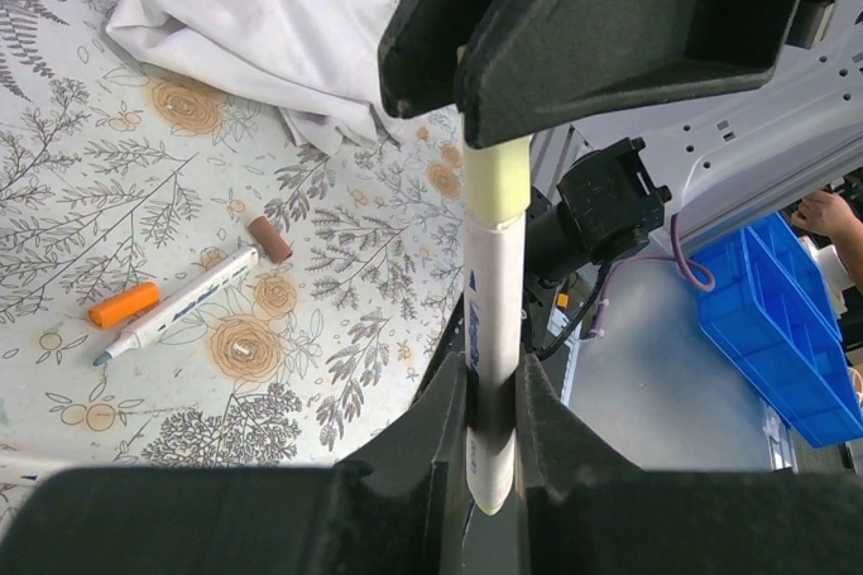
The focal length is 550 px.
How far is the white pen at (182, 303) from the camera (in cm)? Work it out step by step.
Actual size ≈ 10.5 cm
Edges: (93, 365), (258, 252)
Apparent size = √((258 - 93)² + (365 - 252)²) = 200 px
Depth = focal length × actual size / apparent size = 550 × 10.5 / 200 = 28.9 cm
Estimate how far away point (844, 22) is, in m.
0.401
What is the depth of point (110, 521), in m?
0.032
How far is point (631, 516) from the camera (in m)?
0.032
